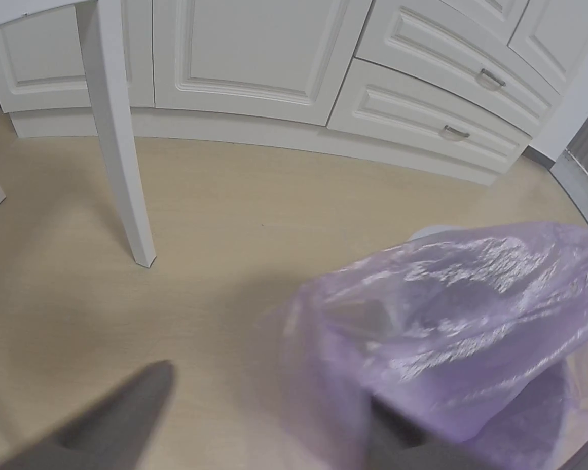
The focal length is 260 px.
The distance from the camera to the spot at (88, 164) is 44.6cm.
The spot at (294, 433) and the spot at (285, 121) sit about 60.7cm from each other.
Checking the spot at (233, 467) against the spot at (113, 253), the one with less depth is the spot at (233, 467).
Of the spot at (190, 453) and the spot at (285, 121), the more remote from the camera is the spot at (285, 121).
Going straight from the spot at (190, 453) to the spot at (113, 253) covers 31.0cm.
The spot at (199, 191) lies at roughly 49.1cm from the camera.
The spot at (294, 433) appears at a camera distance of 29.0cm.
